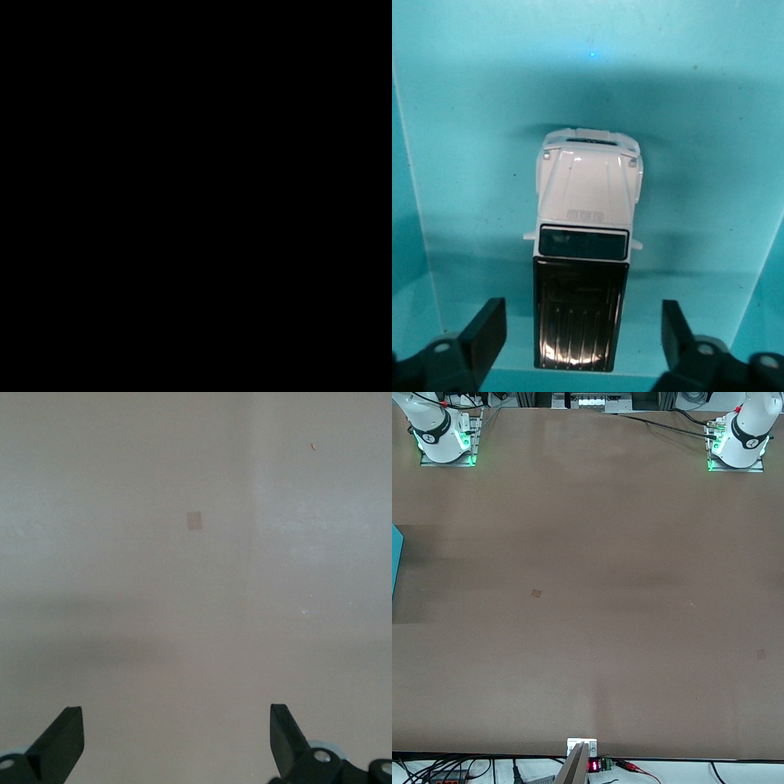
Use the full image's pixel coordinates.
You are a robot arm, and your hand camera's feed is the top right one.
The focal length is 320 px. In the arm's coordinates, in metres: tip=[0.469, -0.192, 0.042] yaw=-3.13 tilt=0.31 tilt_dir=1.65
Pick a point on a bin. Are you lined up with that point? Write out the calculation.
Bin: pixel (467, 123)
Spot straight below the gripper: (586, 312)
Gap right in the picture ~ -0.059 m
Gap up in the picture ~ 0.090 m
Picture right, in the arm's axes = (cos(yaw), sin(yaw)) = (cos(-3.13), sin(-3.13)) = (-1.000, -0.012)
Picture up, in the arm's axes = (-sin(yaw), cos(yaw)) = (0.012, -1.000)
Move = gap right * picture right + gap up * picture up = -0.059 * (-1.000, -0.012) + 0.090 * (0.012, -1.000) = (0.060, -0.089) m
New position = tip + move = (0.469, -0.192) + (0.060, -0.089) = (0.529, -0.281) m
Length of the move = sqrt(0.060**2 + (-0.089)**2) = 0.107 m
Lined up (within 0.02 m)? 0.107 >= 0.02, so no
